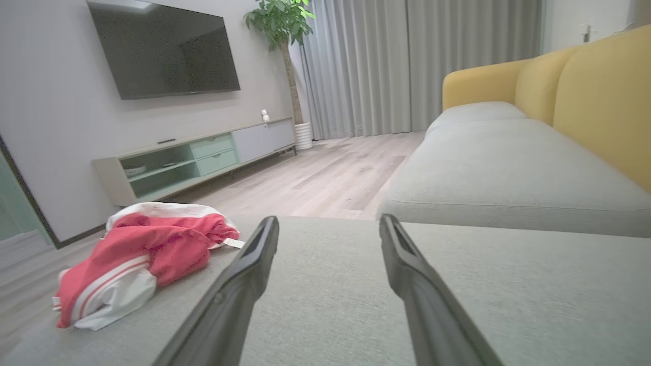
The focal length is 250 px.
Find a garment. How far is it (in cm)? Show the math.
Pixel: (143, 249)
Edges: (110, 217), (155, 291)
Span in the image = sqrt((155 - 110)^2 + (291 - 217)^2) = 87 px
Actual span ≈ 13.1 cm
Distance from the camera = focal length * actual span / span in the image = 250 * 13.1 / 87 = 37.6 cm
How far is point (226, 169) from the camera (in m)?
2.39
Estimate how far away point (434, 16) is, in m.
3.02
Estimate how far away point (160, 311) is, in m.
0.33
